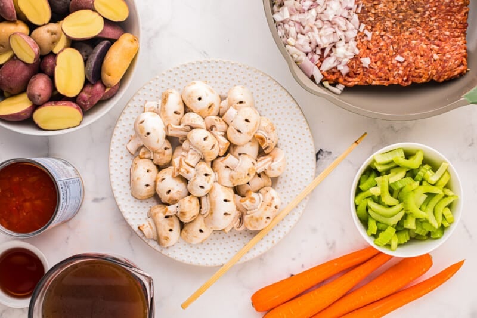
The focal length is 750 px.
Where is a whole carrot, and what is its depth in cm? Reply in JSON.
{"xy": [306, 279], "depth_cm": 82.7}
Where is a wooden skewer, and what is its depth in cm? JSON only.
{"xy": [270, 225], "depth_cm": 79.7}
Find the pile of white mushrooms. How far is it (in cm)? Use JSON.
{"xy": [204, 163], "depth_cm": 77.7}
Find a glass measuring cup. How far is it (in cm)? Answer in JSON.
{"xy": [93, 289], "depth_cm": 74.4}
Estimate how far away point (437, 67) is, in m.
0.78
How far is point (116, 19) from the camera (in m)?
0.76
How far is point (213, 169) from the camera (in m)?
0.79
